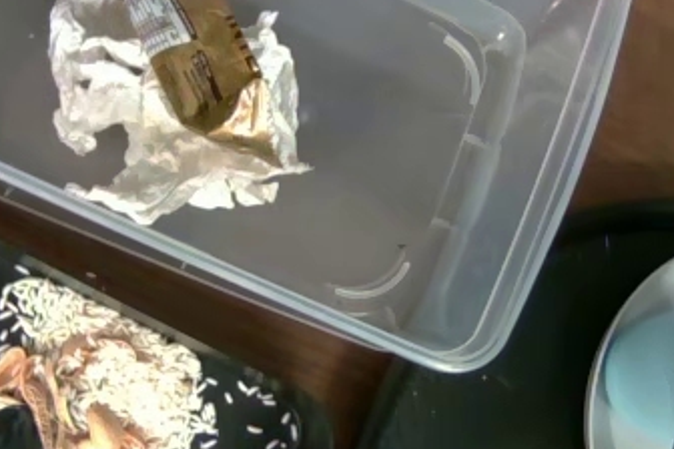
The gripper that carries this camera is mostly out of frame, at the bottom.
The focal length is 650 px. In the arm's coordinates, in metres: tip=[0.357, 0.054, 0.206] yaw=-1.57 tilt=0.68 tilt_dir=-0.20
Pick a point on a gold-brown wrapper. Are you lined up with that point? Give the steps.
Gold-brown wrapper: pixel (173, 31)
Spot straight below the gripper: (284, 374)
Gap right in the picture ≈ -0.054 m
Gap up in the picture ≈ 0.141 m
Picture right, in the arm's axes = (cos(yaw), sin(yaw)) = (cos(-1.57), sin(-1.57)) = (0.001, -1.000)
Picture up, in the arm's axes = (-sin(yaw), cos(yaw)) = (1.000, 0.001)
Move = gap right * picture right + gap up * picture up = -0.054 * (0.001, -1.000) + 0.141 * (1.000, 0.001) = (0.141, 0.054) m
New position = tip + move = (0.357, 0.054) + (0.141, 0.054) = (0.498, 0.108) m
Length of the move = sqrt(0.141^2 + 0.054^2) = 0.151 m
Lined up (within 0.02 m)? 0.151 >= 0.02, so no
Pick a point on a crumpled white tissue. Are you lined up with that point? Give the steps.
Crumpled white tissue: pixel (103, 99)
Spot straight below the gripper: (284, 374)
Gap right in the picture ≈ -0.081 m
Gap up in the picture ≈ 0.112 m
Picture right, in the arm's axes = (cos(yaw), sin(yaw)) = (cos(-1.57), sin(-1.57)) = (0.001, -1.000)
Picture up, in the arm's axes = (-sin(yaw), cos(yaw)) = (1.000, 0.001)
Move = gap right * picture right + gap up * picture up = -0.081 * (0.001, -1.000) + 0.112 * (1.000, 0.001) = (0.112, 0.081) m
New position = tip + move = (0.357, 0.054) + (0.112, 0.081) = (0.469, 0.135) m
Length of the move = sqrt(0.112^2 + 0.081^2) = 0.138 m
Lined up (within 0.02 m)? 0.138 >= 0.02, so no
